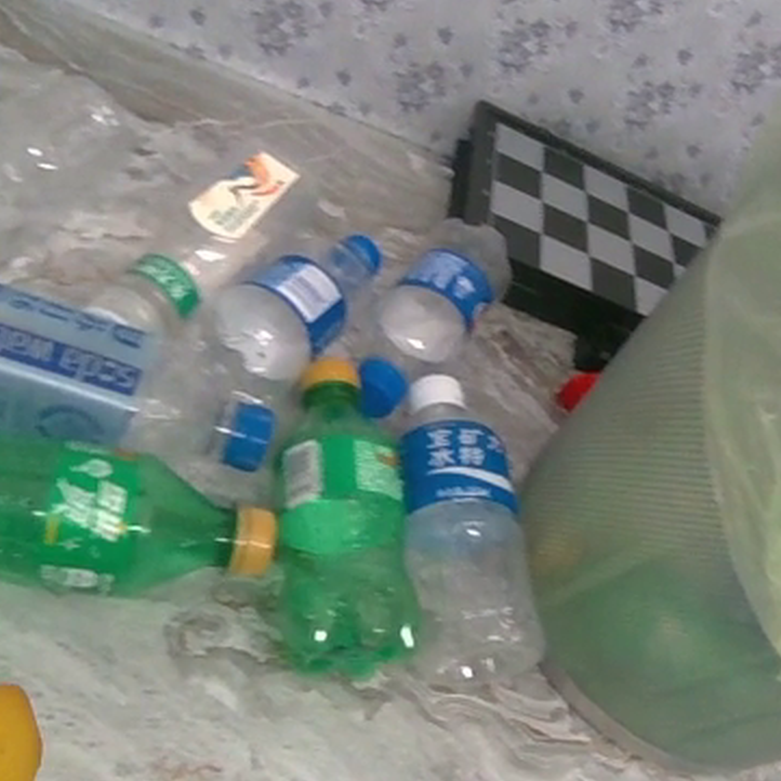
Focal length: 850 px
[request] If you pull the blue label seen at column 46, row 355 toward the centre of the photo, on which side of it are you, right or left?
[reply] Right
[request] After turning this image 90 degrees to the left, is the blue label seen at column 46, row 355 in the bottom or top half?
[reply] Bottom
[request] Turning the photo 90 degrees so its left edge becomes the bottom, would the blue cap seen at column 364, row 254 be below or above the gripper?
[reply] Below
